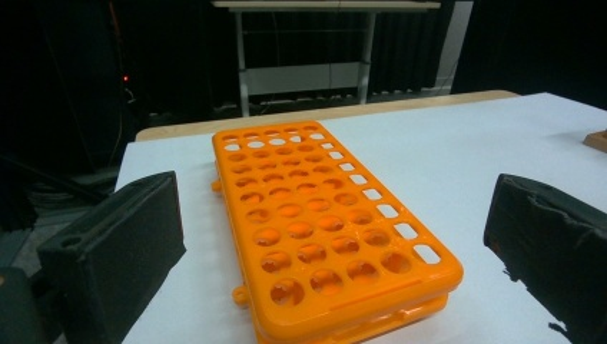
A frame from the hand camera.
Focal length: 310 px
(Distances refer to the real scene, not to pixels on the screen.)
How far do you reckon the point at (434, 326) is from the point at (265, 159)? Around 19 cm.
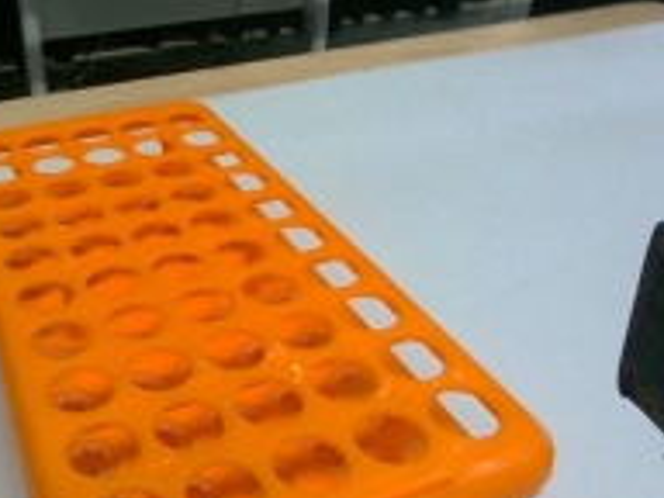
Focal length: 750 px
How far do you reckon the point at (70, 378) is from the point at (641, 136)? Around 39 cm.
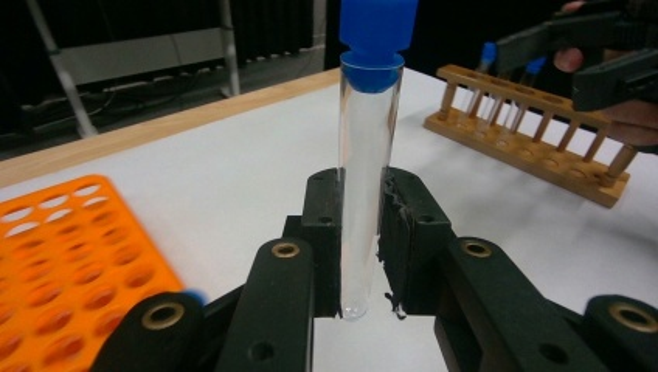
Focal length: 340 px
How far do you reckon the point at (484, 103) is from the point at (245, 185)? Around 43 cm.
